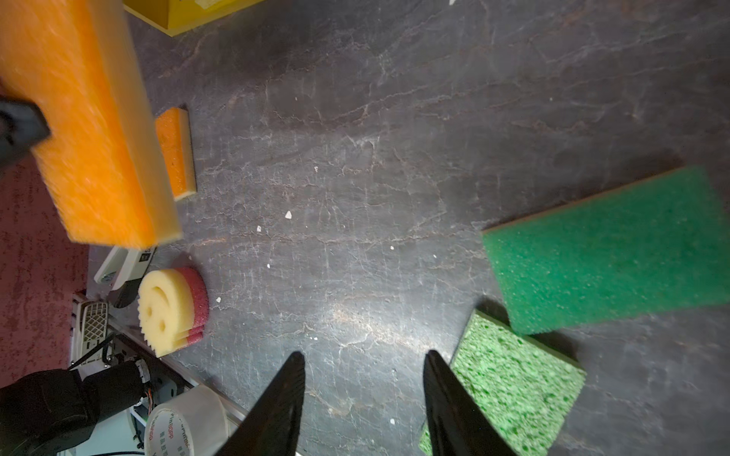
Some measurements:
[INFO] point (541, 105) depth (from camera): 18.6 cm
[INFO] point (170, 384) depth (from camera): 37.2 cm
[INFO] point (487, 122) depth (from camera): 20.1 cm
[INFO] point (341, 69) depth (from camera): 26.0 cm
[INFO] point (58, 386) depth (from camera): 31.5 cm
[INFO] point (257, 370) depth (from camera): 31.0 cm
